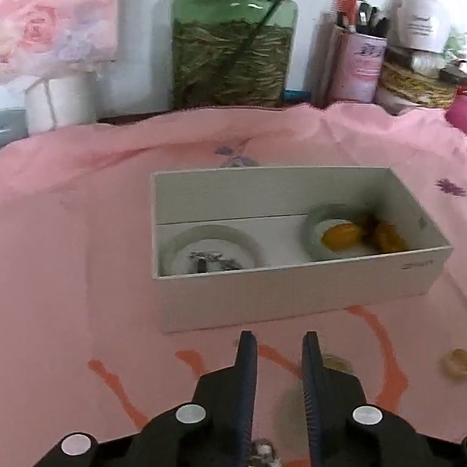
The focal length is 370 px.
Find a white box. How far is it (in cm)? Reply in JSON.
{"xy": [262, 201], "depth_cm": 27.4}
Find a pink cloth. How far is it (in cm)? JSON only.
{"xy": [2, 328], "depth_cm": 17.9}
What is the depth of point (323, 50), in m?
0.405
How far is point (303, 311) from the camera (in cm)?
22.3
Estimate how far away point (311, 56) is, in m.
0.419
